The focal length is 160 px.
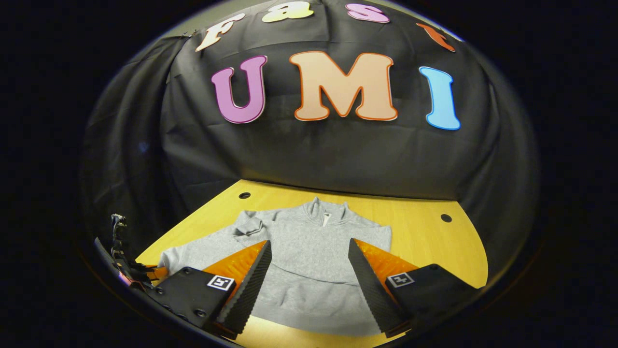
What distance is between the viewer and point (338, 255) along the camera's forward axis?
12.50 inches

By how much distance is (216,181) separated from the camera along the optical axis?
0.686 m

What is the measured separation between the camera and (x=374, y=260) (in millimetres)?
96

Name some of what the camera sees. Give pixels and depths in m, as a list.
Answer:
- collar (328, 207): 0.536 m
- black wall (338, 155): 0.543 m
- cuff (248, 227): 0.427 m

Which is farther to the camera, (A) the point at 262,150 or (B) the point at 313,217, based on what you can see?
(A) the point at 262,150

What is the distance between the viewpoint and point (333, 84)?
42.3 centimetres

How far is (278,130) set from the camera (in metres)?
0.544

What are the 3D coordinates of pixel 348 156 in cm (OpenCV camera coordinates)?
(14.1, -8.6, 53.6)

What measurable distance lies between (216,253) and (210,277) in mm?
371

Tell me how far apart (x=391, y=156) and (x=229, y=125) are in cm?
65.8

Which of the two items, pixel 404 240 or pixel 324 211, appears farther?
pixel 324 211

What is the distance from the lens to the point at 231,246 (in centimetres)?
35.8

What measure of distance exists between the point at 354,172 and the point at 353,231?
0.250 meters

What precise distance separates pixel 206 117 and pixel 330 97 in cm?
51.4

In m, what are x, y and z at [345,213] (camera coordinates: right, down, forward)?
(0.118, 0.133, 0.487)

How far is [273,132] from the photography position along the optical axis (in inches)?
21.73

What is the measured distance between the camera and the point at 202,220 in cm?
45.7

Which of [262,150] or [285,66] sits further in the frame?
[262,150]
